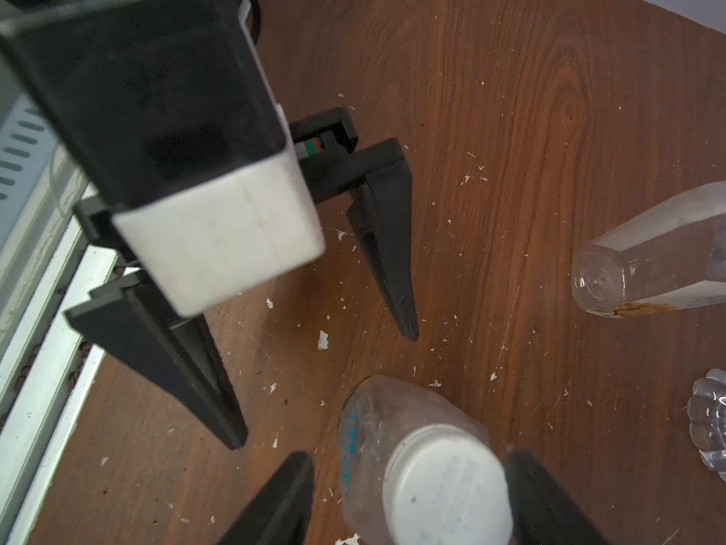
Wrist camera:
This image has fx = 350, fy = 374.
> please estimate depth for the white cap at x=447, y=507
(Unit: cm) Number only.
10.8
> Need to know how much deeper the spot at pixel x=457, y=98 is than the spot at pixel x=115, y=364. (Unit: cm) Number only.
8.2
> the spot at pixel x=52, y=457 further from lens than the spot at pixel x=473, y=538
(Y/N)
Y
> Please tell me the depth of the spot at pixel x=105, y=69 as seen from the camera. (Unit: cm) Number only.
6.0
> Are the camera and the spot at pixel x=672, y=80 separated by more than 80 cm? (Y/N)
N
